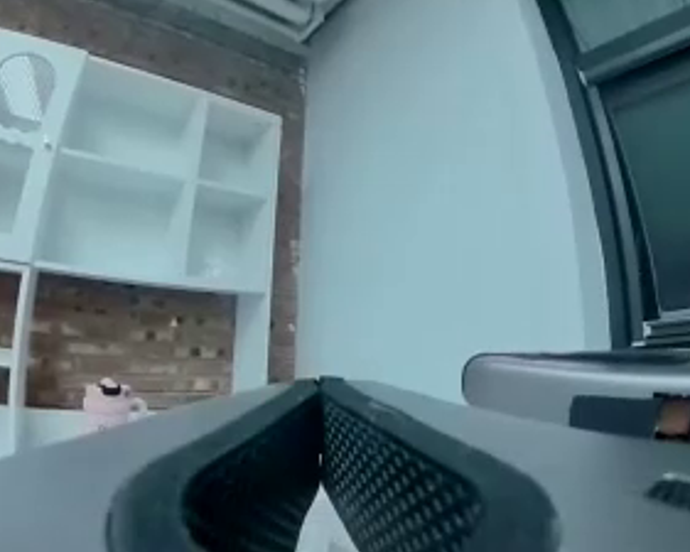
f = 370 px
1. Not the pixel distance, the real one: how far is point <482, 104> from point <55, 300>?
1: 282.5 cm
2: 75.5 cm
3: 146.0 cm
3
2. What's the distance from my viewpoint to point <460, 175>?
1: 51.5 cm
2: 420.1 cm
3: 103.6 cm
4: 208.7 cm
3
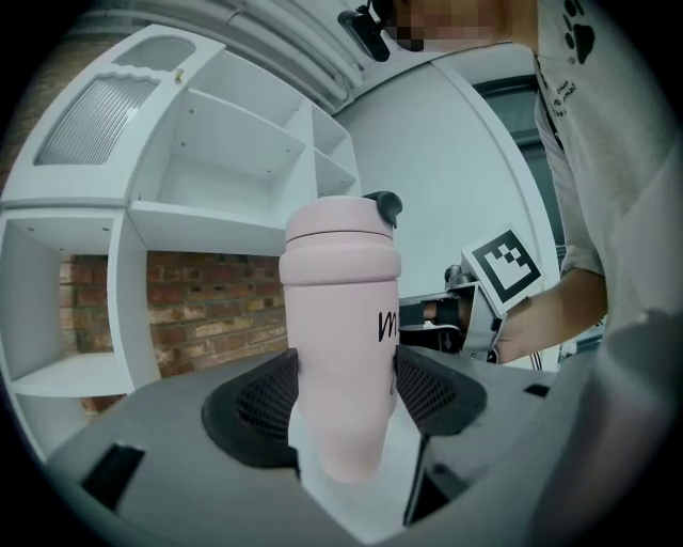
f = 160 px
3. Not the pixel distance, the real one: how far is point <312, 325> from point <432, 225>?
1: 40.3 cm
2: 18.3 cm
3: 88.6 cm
3
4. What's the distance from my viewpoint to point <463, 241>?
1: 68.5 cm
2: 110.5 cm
1
